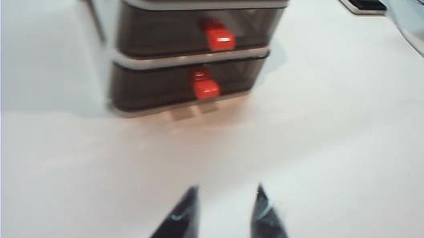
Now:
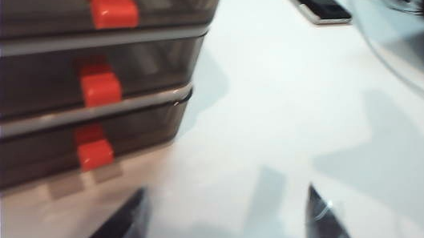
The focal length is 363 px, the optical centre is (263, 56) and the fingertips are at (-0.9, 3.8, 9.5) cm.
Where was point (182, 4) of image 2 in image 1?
out of view
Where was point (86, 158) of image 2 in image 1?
[205, 89]
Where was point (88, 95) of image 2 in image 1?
[214, 42]
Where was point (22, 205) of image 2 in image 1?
[155, 122]
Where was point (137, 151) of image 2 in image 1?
[225, 95]
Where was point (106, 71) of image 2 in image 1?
[222, 27]
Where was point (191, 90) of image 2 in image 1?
[269, 52]
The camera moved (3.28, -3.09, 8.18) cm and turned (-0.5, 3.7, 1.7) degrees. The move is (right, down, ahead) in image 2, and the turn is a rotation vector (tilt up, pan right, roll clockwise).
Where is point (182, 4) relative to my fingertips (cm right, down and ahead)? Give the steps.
Same point in image 1: out of view, so can't triangulate
Estimated depth ~ 19.6 cm
Right of the camera = (x - centre x) * depth / focal length = (182 - 263) * 19.6 / 363 = -4.4 cm
Down from the camera = (y - centre y) * depth / focal length = (4 - 56) * 19.6 / 363 = -2.8 cm
Offset = (right, down, depth) - fingertips = (-4.4, -2.8, 19.6) - (-0.9, 3.8, 9.5) = (-3.5, -6.6, 10.1) cm
If I closed now, would that point be between the fingertips? no
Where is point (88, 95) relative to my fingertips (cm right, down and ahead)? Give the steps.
Same point in image 1: (214, 42)
Lens distortion: small
Without the rotation = (214, 42) rotated by (0.5, -3.7, -1.7) degrees = (189, 40)
Disparity in x = 189 - 88 = 101 px
Pixels from centre = 189 - 263 = -74 px
Depth = (focal length * move right - pixels from centre * move ahead) / disparity = (363 * 3.28 - (-74) * 8.18) / 101 = (1190.64 - (-605.32)) / 101 = 1795.96 / 101 = 17.8 cm
Right of the camera = (x - centre x) * depth / focal length = (88 - 263) * 17.8 / 363 = -8.6 cm
Down from the camera = (y - centre y) * depth / focal length = (95 - 56) * 17.8 / 363 = 1.9 cm
Offset = (right, down, depth) - fingertips = (-8.6, 1.9, 17.8) - (-0.9, 3.8, 9.5) = (-7.7, -1.9, 8.3) cm
If I closed now, would that point be between the fingertips? no
